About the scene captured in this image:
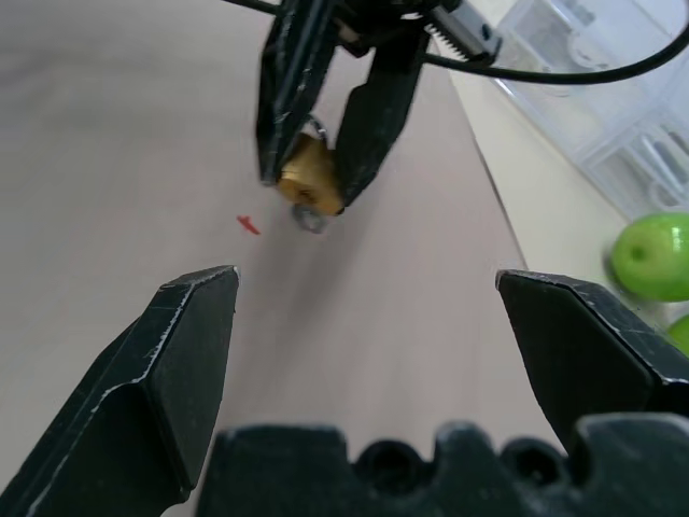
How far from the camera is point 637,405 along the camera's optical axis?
0.060m

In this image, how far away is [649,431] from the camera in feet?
0.158

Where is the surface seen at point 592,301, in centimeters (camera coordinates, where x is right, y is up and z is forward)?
(4.2, -0.8, 7.1)

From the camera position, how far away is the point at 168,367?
6.2 cm

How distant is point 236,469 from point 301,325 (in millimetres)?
173

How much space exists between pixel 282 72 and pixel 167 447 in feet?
0.332

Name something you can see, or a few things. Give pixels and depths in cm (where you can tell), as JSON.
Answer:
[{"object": "key", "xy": [313, 219]}, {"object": "padlock", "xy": [313, 179], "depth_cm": 13.3}]

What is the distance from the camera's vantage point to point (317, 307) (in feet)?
0.745

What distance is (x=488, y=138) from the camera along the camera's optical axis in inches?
15.10

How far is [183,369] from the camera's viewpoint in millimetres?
68

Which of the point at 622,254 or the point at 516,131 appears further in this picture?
the point at 516,131

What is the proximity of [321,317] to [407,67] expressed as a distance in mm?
129

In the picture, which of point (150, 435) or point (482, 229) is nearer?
point (150, 435)

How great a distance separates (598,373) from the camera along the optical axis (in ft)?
0.222

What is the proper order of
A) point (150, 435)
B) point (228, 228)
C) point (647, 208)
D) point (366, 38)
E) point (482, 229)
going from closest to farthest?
point (150, 435)
point (366, 38)
point (228, 228)
point (482, 229)
point (647, 208)

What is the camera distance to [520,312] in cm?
9.3

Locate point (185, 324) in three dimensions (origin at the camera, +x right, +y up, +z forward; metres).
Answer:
(-0.026, -0.011, 0.069)
